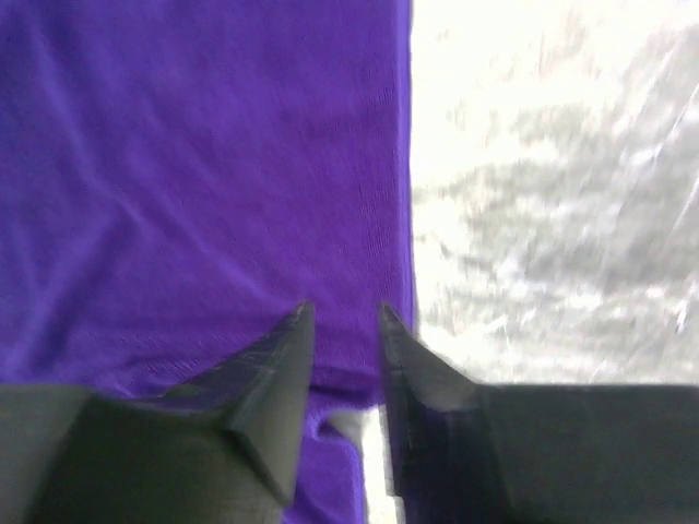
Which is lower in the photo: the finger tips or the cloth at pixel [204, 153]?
the finger tips
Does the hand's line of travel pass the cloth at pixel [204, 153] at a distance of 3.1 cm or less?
no
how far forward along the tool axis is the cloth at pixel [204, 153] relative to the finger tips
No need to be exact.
about 4 in
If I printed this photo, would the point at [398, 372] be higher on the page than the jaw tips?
no
